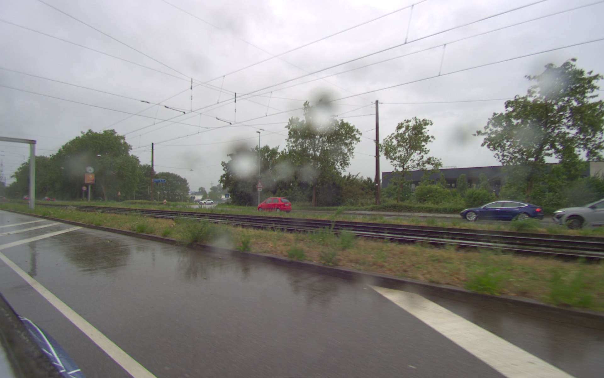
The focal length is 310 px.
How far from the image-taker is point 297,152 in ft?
138

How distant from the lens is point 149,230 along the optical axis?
36.0ft

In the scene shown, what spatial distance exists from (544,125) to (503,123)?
3.40 meters

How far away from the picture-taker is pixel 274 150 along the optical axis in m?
64.3

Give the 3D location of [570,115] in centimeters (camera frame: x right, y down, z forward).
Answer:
(1914, -492, 2200)

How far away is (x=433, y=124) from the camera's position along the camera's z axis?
1129 inches

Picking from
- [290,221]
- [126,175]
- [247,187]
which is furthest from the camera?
[126,175]

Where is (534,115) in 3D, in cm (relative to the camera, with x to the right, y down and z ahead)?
(1783, -531, 2354)

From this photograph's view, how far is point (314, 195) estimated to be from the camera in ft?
161

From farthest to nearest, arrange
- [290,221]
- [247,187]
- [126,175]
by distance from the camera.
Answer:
1. [126,175]
2. [247,187]
3. [290,221]

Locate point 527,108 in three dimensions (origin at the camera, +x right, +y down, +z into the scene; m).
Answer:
(16.64, -5.58, 22.74)

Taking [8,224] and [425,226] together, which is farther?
[8,224]

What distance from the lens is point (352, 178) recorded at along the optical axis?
47.3 meters

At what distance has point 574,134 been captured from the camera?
22.5 meters

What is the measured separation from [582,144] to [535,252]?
21.7m

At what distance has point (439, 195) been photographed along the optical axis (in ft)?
126

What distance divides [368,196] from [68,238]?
34257 millimetres

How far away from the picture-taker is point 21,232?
1345 centimetres

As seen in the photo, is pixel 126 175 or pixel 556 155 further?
pixel 126 175

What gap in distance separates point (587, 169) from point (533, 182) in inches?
390

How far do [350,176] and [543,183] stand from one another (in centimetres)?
2252

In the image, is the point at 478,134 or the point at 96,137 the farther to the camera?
the point at 96,137

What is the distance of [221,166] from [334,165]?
3682 cm
